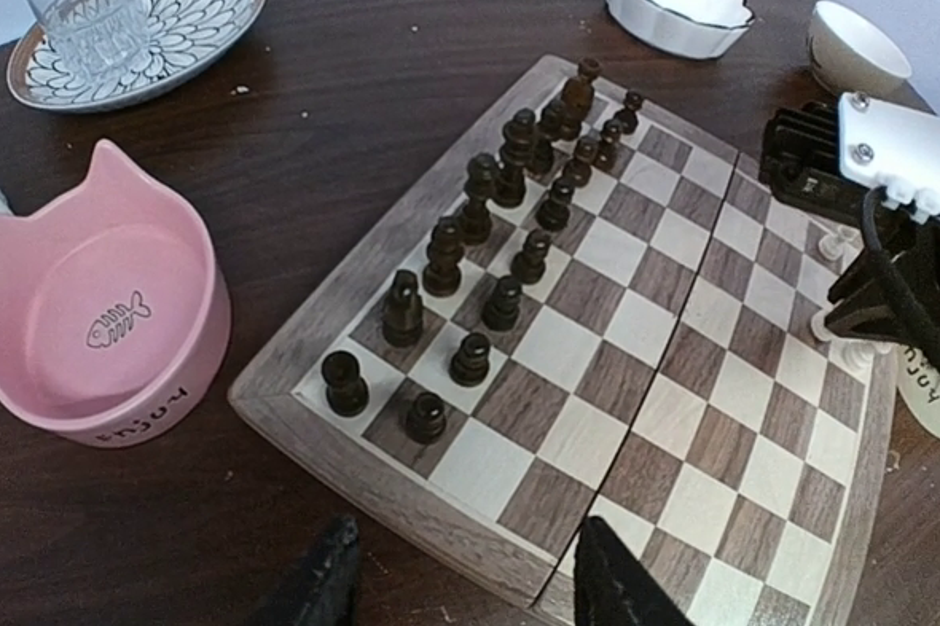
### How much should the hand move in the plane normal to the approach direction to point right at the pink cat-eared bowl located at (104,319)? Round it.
18 centimeters to the left and 3 centimeters down

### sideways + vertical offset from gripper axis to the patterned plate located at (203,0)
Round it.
22 centimeters to the left and 13 centimeters up

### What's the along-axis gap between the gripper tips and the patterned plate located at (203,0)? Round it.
36 centimeters

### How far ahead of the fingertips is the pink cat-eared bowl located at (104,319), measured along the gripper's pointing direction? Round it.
12 centimeters

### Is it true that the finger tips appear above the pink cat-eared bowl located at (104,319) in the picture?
no

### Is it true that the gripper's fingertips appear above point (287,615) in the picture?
yes

